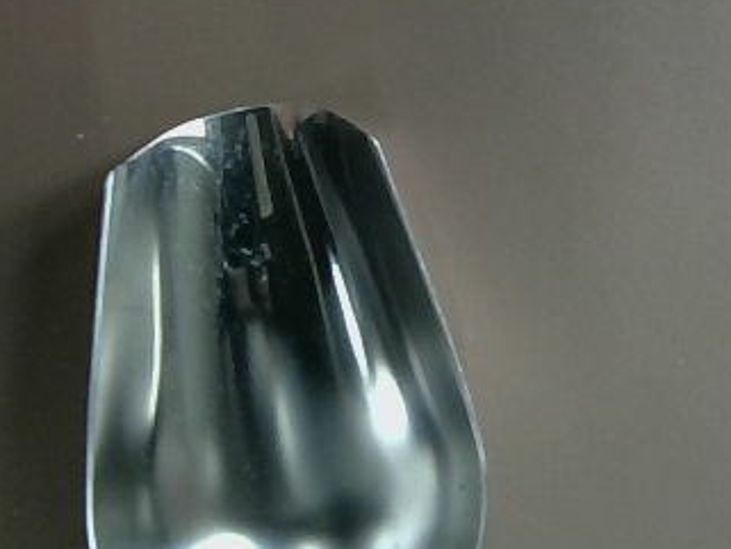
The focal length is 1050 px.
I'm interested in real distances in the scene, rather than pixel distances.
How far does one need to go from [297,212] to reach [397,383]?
2.02 inches

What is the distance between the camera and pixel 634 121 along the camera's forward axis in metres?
0.281

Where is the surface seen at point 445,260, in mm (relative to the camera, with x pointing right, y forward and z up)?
(22, 290, 4)

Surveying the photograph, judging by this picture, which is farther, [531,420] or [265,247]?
[531,420]

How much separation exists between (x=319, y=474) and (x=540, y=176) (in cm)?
9.8

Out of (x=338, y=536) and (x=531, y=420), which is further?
(x=531, y=420)

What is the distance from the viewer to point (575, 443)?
29.7cm

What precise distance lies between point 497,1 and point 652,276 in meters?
0.087

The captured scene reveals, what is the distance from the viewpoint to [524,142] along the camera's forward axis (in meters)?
0.284

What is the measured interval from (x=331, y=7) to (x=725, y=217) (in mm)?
123

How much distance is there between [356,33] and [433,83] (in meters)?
0.025

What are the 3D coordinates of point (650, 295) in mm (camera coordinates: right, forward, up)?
(79, 289, -6)

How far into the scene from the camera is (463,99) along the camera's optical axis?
283mm

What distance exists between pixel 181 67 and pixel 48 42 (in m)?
0.035

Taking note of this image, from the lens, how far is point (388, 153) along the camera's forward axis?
0.286 meters

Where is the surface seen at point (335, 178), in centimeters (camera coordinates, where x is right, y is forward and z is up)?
(-0.8, 27.2, 2.5)

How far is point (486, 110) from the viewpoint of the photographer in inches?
11.14

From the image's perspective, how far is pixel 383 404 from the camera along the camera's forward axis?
0.905 ft

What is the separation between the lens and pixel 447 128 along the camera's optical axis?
284 mm

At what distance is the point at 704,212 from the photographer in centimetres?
28.5

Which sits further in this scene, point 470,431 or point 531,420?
point 531,420
